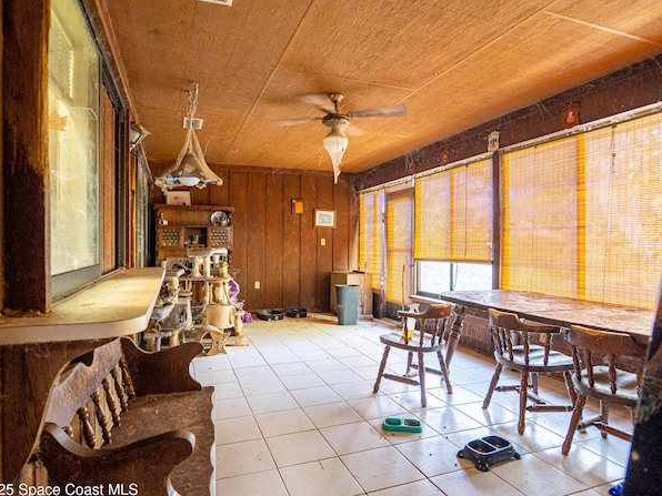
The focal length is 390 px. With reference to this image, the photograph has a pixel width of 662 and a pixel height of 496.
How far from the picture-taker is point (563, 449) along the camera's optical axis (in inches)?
89.9

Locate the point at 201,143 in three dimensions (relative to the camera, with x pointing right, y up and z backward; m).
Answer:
(-1.74, 1.40, -5.21)

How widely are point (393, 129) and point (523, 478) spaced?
141 inches

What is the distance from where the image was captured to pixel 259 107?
384cm

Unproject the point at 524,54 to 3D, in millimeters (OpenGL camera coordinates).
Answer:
(1372, 1370, -2792)

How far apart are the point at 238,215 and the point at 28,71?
5.90 m

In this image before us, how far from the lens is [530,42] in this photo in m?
2.62

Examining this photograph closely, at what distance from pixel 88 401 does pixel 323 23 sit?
233cm

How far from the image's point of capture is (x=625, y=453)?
2307mm

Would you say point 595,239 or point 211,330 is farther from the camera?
point 211,330

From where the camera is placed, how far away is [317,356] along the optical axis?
4230 mm

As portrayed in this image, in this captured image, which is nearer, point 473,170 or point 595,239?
point 595,239

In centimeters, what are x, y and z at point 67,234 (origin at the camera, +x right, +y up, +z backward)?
(-90, 5, -131)

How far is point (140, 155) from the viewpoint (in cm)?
441

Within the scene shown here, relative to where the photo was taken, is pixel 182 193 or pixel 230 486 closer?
pixel 230 486

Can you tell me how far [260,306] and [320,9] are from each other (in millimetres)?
5286

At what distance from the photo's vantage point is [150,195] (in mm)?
6454

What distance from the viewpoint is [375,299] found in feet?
21.7

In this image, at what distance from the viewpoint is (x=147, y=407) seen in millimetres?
1763

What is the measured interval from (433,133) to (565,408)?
10.8 feet

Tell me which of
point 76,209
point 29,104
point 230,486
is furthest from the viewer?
point 230,486

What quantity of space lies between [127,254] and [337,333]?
3236 millimetres

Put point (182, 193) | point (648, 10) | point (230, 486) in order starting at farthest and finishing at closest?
point (182, 193) → point (648, 10) → point (230, 486)
